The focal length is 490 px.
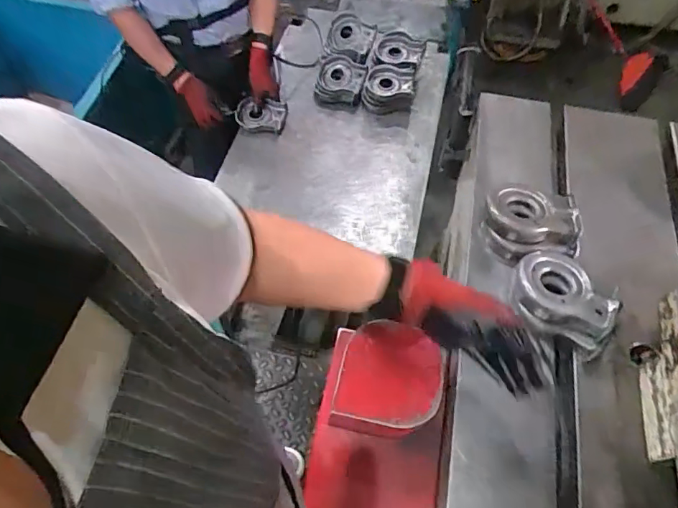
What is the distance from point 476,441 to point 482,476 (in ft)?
0.121

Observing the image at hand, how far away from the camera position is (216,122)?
4.291 feet

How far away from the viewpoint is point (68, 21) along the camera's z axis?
1.208m

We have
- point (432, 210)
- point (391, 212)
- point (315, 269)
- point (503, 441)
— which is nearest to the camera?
point (315, 269)

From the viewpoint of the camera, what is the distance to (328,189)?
119.2 centimetres

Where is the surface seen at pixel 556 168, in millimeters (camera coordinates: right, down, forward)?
(409, -160, 921)

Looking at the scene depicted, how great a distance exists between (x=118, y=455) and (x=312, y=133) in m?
1.098

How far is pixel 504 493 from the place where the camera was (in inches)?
20.91

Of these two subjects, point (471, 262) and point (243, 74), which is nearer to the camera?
point (471, 262)

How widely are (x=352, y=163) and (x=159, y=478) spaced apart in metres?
1.044

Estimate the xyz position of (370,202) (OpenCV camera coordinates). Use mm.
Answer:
(77, -124, 1185)

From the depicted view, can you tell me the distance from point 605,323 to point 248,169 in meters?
0.966

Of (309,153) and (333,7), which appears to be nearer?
(309,153)

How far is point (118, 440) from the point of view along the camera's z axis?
0.210m

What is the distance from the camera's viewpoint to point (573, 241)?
26.06 inches

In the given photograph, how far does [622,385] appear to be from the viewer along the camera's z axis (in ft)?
2.004

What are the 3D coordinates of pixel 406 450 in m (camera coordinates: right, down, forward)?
(0.079, 0.230, 0.576)

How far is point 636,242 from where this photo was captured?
27.89 inches

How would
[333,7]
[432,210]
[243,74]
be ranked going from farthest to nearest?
[333,7]
[432,210]
[243,74]

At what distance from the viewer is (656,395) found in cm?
56.4

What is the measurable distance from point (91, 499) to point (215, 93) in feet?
4.074

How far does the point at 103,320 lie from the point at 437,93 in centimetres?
146.3

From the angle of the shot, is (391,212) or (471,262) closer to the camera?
(471,262)
